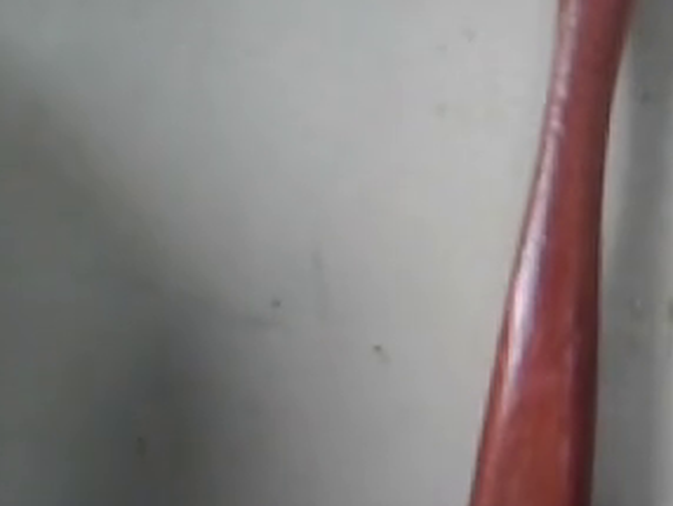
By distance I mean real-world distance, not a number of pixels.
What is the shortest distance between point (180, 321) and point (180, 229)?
11 millimetres

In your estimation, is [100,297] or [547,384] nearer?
[547,384]

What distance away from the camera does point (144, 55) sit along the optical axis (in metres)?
0.144

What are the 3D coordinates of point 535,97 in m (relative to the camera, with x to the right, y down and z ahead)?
(0.023, -0.018, 0.135)

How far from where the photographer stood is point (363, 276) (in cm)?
13.5

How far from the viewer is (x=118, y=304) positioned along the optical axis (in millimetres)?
139

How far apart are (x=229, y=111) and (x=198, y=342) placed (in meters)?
0.028

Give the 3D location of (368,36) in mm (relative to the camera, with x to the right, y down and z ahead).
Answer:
(4, -26, 140)

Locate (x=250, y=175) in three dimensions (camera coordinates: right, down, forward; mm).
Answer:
(-10, -9, 139)

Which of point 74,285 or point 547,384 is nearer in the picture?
point 547,384

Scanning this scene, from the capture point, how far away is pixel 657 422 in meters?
0.126

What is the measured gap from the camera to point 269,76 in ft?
0.463

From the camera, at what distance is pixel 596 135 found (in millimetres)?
124

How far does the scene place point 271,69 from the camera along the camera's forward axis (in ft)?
0.463

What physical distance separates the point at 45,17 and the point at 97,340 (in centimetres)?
4.0

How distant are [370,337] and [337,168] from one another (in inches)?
0.80

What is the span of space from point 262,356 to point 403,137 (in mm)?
30

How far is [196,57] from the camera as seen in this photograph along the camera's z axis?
5.63 inches

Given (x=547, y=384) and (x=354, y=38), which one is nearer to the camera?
(x=547, y=384)

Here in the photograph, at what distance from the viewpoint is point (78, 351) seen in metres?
0.139
